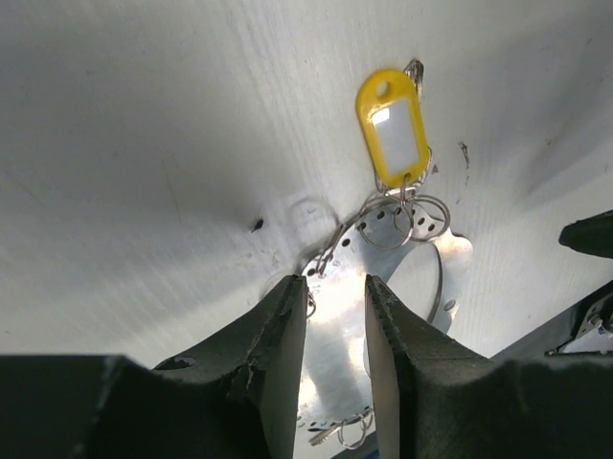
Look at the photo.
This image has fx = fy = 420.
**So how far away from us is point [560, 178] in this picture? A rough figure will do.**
Maybe 9 inches.

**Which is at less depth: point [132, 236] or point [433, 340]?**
point [433, 340]

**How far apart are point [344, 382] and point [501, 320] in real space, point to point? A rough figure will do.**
~5 inches

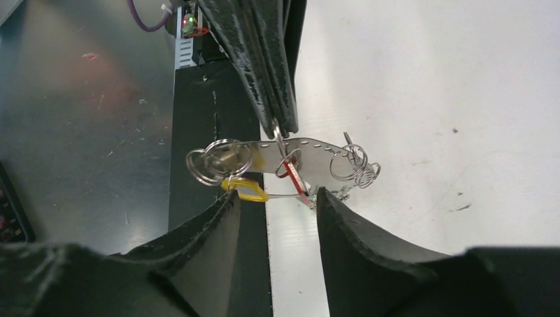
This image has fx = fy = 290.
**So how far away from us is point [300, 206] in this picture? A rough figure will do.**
Maybe 14 inches.

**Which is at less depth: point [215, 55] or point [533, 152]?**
point [533, 152]

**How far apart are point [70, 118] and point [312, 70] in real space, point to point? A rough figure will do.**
~15 inches

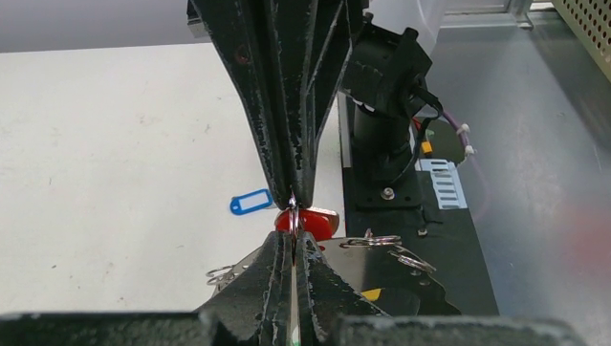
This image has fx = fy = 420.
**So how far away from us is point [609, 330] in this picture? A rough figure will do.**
Maybe 14 inches.

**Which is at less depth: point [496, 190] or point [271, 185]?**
point [271, 185]

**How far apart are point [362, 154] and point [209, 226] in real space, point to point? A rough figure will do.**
~7 inches

